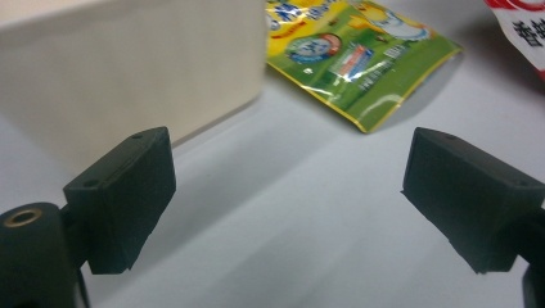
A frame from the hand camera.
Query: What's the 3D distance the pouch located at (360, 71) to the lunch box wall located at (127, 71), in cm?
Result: About 14.4 cm
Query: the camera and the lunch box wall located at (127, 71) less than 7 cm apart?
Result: No
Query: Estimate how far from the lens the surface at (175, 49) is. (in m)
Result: About 0.119 m
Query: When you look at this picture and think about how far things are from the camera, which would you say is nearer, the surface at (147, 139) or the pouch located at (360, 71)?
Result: The surface at (147, 139)
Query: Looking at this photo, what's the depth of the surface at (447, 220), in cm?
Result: About 7.8 cm
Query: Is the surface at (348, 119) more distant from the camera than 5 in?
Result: Yes
